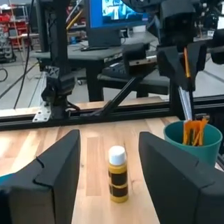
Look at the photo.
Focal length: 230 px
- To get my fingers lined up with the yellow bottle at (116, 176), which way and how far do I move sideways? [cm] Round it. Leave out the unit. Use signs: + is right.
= +4
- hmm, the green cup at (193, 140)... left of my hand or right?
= right
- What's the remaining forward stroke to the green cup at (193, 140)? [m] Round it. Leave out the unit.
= 0.20
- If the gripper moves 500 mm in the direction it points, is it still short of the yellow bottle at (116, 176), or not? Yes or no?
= no
